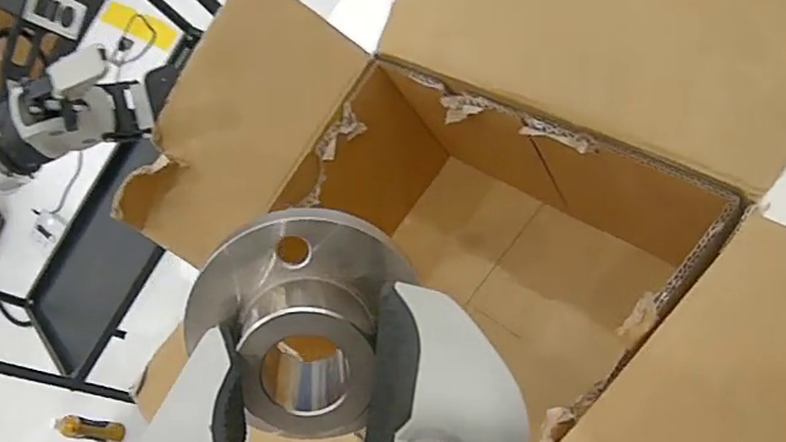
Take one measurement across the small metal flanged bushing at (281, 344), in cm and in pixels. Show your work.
Actual span ≈ 4.9 cm
Edges: (254, 423), (329, 211)
Span in pixels = √((329 − 254)² + (423 − 211)²) = 225 px
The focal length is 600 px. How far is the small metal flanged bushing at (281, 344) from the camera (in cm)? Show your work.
Depth = focal length × actual span / span in pixels = 600 × 4.9 / 225 = 13.1 cm
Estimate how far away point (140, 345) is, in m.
1.704
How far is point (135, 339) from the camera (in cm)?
172.6
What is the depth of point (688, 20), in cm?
31.7
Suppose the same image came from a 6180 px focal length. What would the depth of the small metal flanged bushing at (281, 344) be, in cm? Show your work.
Depth = focal length × actual span / span in pixels = 6180 × 4.9 / 225 = 134.6 cm
